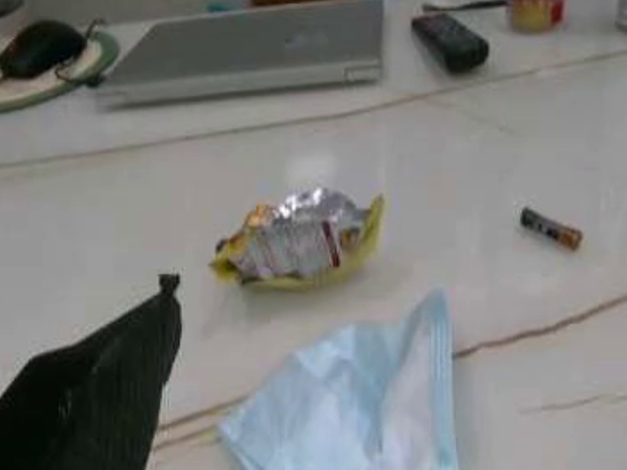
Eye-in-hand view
Camera-to-face mask at pixel x=348, y=426 range? In centimeters, please. Answer: 28.2
Camera-to-point x=11, y=139 range? In centimeters, please. Answer: 65.1
Camera-to-point x=273, y=187 range? In centimeters, please. Answer: 49.8
Camera-to-point x=444, y=123 range? In centimeters, please. Answer: 53.3
Camera-to-point x=282, y=127 range? In centimeters, please. Answer: 57.6
Camera-to-point x=11, y=340 range? In centimeters, please. Answer: 40.9
Find the real distance, not the image one, between point x=282, y=127 and point x=11, y=139. In centimeters, please. Answer: 30.0
How far into the scene is point x=339, y=102, counting from the camera? In centimeters, please. Answer: 59.6
